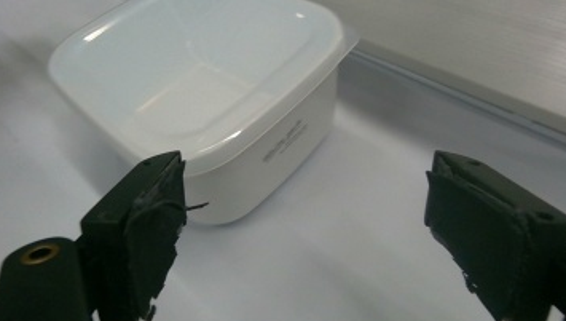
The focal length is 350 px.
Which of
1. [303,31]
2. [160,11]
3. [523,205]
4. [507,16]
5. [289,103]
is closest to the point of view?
[523,205]

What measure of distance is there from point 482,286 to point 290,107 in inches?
3.54

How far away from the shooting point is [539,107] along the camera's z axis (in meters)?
0.18

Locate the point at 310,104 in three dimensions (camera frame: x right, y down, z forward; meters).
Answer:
(0.013, -0.026, 0.163)

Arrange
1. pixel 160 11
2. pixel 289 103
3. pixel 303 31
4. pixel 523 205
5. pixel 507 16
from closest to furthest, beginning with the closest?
pixel 523 205 < pixel 289 103 < pixel 303 31 < pixel 160 11 < pixel 507 16

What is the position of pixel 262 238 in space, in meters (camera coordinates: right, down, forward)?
(-0.010, 0.038, 0.170)

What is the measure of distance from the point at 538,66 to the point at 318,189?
14.2 cm

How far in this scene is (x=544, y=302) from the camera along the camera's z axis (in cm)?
6.9

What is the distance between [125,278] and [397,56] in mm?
201

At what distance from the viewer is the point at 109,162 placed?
210 millimetres

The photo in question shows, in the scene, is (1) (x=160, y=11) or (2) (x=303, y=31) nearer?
(2) (x=303, y=31)

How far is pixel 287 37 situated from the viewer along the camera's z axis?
6.54 inches

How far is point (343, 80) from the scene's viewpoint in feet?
0.74

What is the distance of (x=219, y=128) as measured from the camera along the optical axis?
0.13m

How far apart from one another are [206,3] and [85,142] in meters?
0.12

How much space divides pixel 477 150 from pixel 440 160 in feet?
0.35

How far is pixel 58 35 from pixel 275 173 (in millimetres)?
264

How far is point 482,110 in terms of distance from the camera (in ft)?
0.65

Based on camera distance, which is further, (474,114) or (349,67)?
(349,67)

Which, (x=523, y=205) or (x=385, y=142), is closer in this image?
(x=523, y=205)

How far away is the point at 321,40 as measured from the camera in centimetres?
15.5

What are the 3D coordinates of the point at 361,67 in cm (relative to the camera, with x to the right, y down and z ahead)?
(5.2, -6.2, 23.2)

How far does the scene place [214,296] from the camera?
0.515ft
